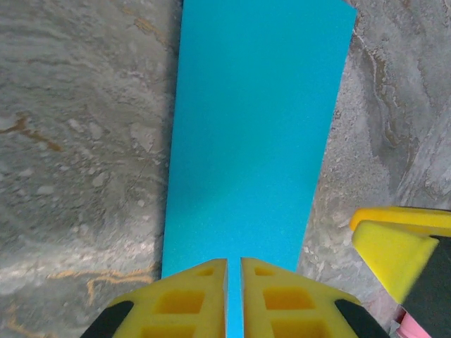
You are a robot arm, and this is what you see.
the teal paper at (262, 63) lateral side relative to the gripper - right
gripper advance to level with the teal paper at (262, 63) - 6 cm
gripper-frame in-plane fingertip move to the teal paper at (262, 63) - right by 1 cm; up by 6 cm
